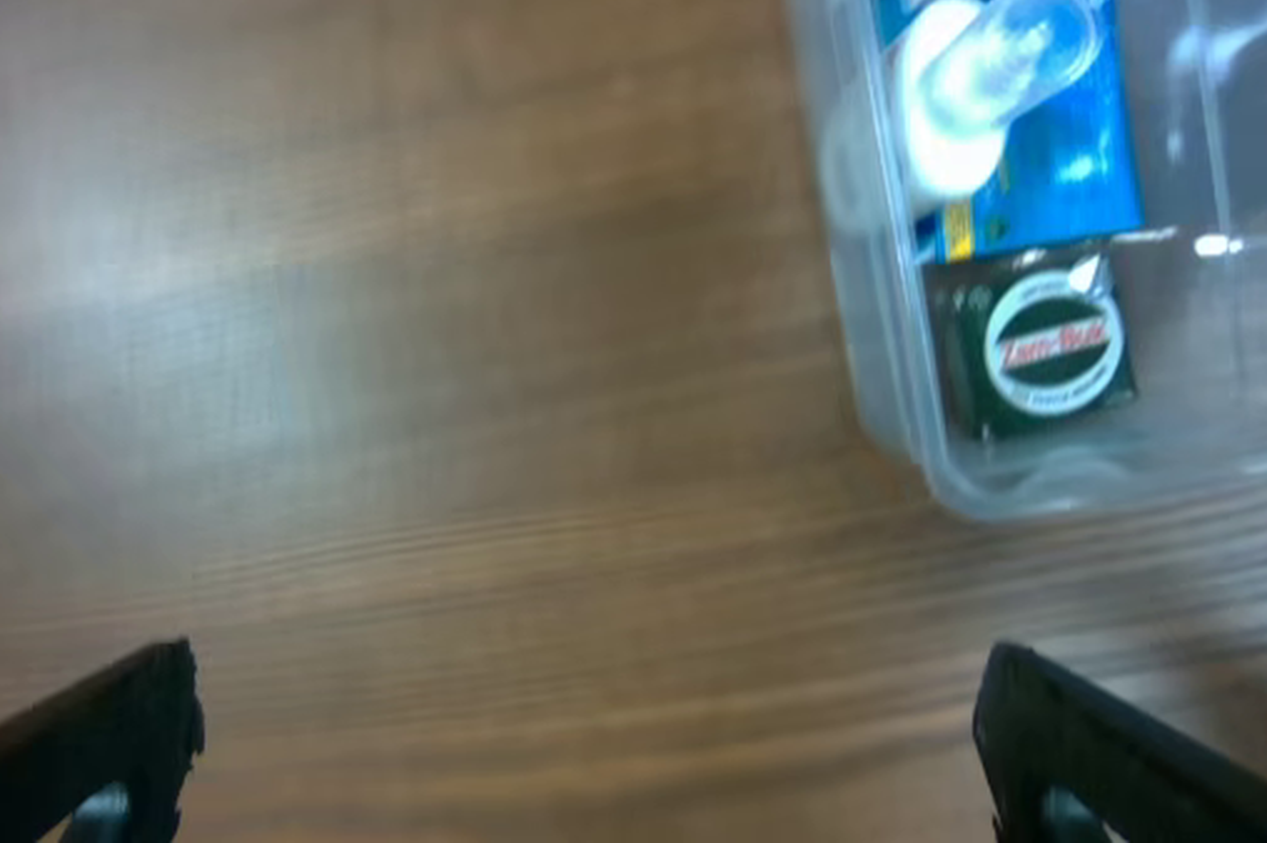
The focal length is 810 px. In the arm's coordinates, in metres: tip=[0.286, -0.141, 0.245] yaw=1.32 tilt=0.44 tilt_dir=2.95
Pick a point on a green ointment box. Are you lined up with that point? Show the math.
Green ointment box: pixel (1036, 367)
Going straight down, the gripper lands at: (608, 461)
Error right in the image ≈ 0.172 m
Error up in the image ≈ 0.043 m
Image right, in the arm's axes = (cos(yaw), sin(yaw)) = (cos(1.32), sin(1.32)) = (0.248, 0.969)
Image up, in the arm's axes = (-sin(yaw), cos(yaw)) = (-0.969, 0.248)
Move = error right × image right + error up × image up = 0.172 × (0.248, 0.969) + 0.043 × (-0.969, 0.248) = (0.001, 0.177) m
New position = tip + move = (0.286, -0.141) + (0.001, 0.177) = (0.287, 0.036) m
Distance to move = √(0.001² + 0.177²) = 0.177 m
Lined up (within 0.02 m)? 0.177 ≥ 0.02, so no
